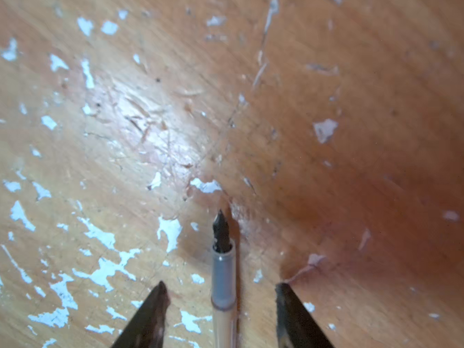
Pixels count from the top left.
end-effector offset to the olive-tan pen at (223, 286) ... Right by 0.2 cm, up by 0.1 cm, forward by 0.3 cm
